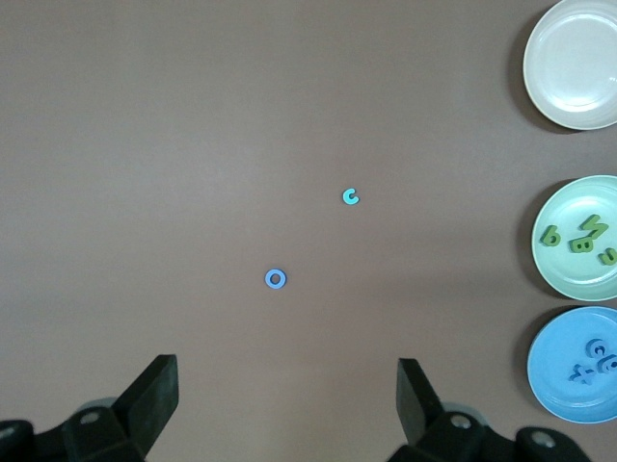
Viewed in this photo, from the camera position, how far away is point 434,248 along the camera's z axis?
610mm

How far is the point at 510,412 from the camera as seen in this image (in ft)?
2.07

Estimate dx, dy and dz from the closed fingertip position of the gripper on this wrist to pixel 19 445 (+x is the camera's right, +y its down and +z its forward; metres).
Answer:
(-0.067, -0.007, -0.066)

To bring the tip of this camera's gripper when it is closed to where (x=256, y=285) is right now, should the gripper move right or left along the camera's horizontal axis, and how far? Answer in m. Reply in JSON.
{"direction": "left", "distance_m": 0.081}

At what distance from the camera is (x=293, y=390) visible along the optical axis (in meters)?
0.64

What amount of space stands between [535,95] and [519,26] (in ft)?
0.36

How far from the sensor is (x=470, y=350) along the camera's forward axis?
0.62m

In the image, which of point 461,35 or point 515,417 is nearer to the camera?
point 461,35

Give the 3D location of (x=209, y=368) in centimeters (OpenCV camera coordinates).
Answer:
(-17.5, 22.8, 63.8)

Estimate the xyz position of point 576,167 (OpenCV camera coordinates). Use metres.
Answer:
(0.424, -0.108, 0.592)

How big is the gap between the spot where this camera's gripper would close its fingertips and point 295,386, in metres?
0.51

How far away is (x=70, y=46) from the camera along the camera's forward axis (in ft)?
1.95

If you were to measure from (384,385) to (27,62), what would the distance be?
0.79m

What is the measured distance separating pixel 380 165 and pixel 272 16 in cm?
28.8

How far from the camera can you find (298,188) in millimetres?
606

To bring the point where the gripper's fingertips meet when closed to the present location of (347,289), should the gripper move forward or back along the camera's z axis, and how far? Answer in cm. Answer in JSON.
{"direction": "forward", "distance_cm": 45.5}

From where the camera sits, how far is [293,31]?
22.94 inches

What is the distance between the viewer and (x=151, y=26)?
1.926ft

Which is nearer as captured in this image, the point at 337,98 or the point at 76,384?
the point at 337,98

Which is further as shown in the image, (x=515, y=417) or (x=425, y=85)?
(x=515, y=417)

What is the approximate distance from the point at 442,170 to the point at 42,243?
0.68 metres

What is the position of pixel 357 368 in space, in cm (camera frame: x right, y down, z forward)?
(7.7, 22.6, 63.2)

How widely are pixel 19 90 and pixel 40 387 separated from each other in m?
0.50

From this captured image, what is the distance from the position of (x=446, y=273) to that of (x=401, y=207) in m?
0.13

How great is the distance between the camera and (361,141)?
0.60m
